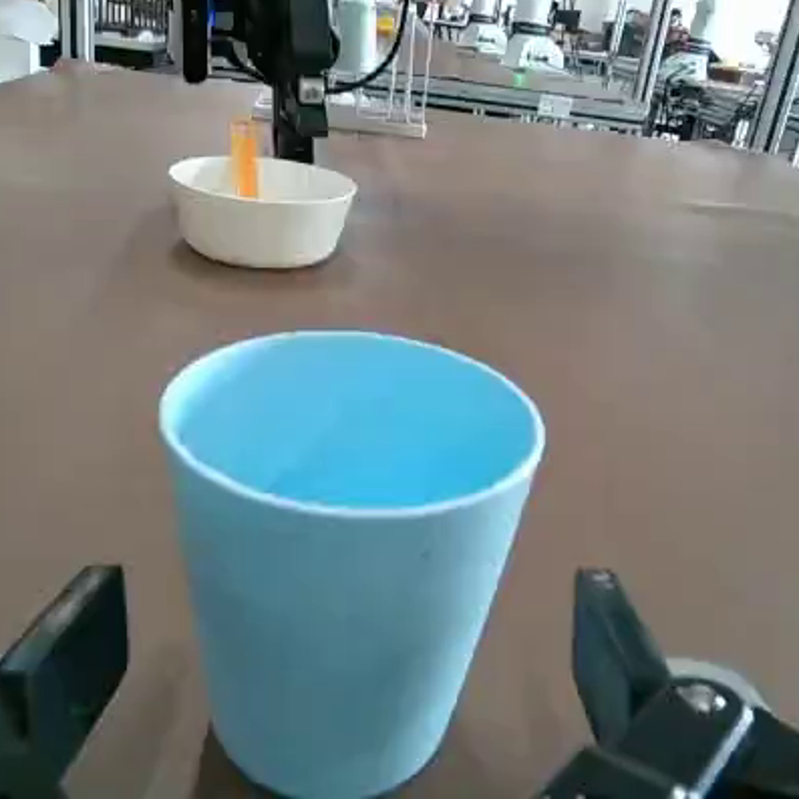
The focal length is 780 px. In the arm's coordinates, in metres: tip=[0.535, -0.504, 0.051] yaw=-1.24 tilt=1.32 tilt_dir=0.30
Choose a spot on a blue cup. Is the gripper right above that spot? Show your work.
Blue cup: pixel (353, 580)
Going straight down, the gripper lands at: (332, 772)
Offset right in the picture ≈ -0.001 m
Offset up in the picture ≈ -0.018 m, after correcting for the viewing angle (in raw pixels, the point is above the landing spot)
Picture right, in the arm's axes = (cos(yaw), sin(yaw)) = (cos(-1.24), sin(-1.24)) = (0.325, -0.946)
Picture up, in the arm's axes = (-sin(yaw), cos(yaw)) = (0.946, 0.325)
Move = offset right · picture right + offset up · picture up = -0.001 · (0.325, -0.946) + (-0.018) · (0.946, 0.325) = (-0.017, -0.005) m
New position = tip + move = (0.535, -0.504) + (-0.017, -0.005) = (0.518, -0.509) m
Length of the move = √((-0.017)² + (-0.005)²) = 0.018 m
Lined up (within 0.02 m)? 0.018 < 0.02, so yes
